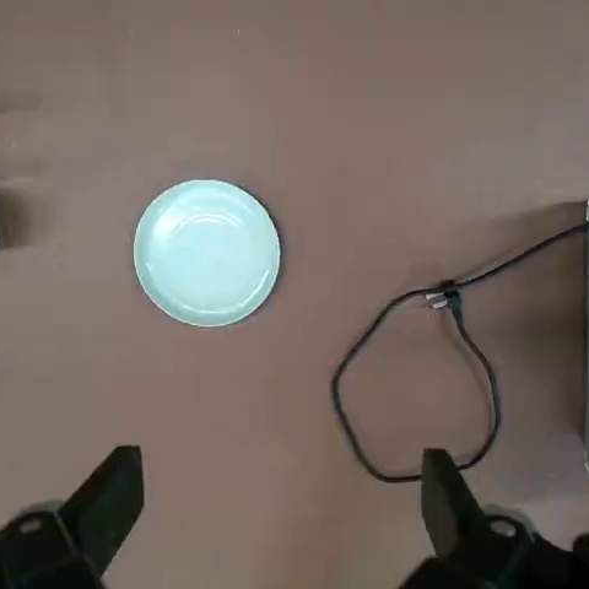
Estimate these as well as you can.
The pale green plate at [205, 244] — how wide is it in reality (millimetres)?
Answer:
184mm
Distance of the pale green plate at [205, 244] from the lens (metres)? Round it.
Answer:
0.61m
